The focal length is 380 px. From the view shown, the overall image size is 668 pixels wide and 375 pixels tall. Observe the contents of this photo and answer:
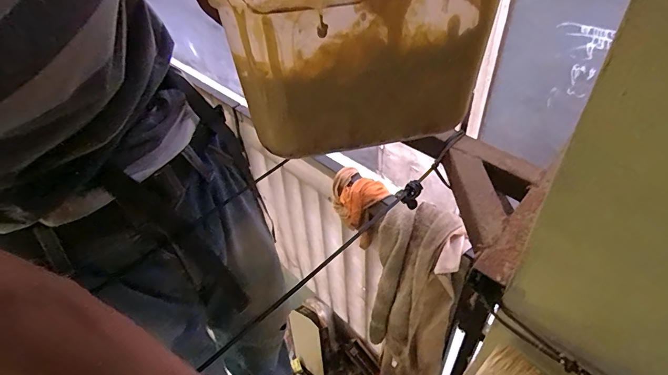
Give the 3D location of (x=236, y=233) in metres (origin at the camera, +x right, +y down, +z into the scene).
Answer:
(-0.147, 0.070, 0.577)

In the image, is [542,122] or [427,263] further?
[542,122]

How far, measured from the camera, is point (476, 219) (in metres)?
0.44

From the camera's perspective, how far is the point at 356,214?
1002 millimetres

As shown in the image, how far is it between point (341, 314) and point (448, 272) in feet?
2.95

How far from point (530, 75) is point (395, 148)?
1030 mm

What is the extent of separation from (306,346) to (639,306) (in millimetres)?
1563

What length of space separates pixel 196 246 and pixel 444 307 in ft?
2.44

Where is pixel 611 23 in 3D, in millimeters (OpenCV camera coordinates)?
(1123, -662, 1551)

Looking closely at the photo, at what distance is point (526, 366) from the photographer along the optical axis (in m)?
0.38

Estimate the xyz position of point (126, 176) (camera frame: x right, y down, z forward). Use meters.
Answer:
(-0.214, -0.011, 0.396)

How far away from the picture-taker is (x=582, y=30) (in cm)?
166.4

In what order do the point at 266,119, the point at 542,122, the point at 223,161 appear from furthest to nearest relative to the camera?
1. the point at 542,122
2. the point at 223,161
3. the point at 266,119

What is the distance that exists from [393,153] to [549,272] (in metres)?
2.60

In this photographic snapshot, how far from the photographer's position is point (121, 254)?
1.434 feet

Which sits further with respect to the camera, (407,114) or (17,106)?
(17,106)

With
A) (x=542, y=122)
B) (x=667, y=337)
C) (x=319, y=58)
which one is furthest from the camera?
(x=542, y=122)

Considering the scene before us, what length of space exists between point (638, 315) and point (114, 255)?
0.50m

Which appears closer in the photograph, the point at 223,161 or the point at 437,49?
the point at 437,49

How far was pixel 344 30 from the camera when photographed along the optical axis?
15.7 centimetres

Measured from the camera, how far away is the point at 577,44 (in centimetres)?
171.1

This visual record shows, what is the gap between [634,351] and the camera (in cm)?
30.4

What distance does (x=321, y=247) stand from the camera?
4.560 ft
